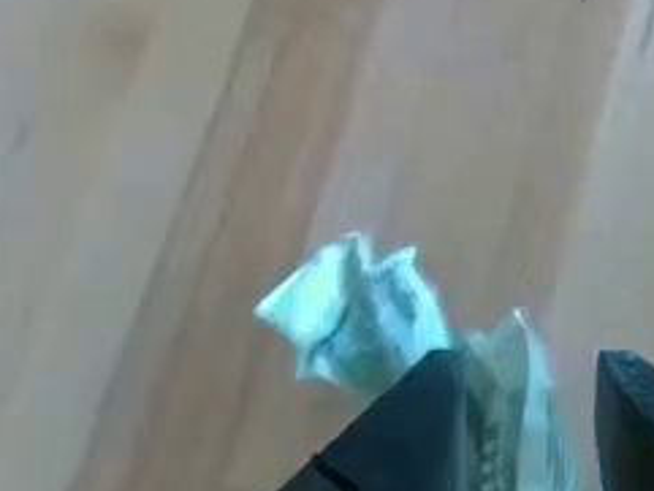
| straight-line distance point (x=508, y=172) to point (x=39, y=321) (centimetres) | 8.8 |
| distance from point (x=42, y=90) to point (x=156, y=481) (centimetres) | 7.9 |
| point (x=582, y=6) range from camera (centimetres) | 15.5 |
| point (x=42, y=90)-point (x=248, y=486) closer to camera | point (x=248, y=486) |
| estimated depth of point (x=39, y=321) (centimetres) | 16.7 |
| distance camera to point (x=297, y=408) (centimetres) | 14.9 |
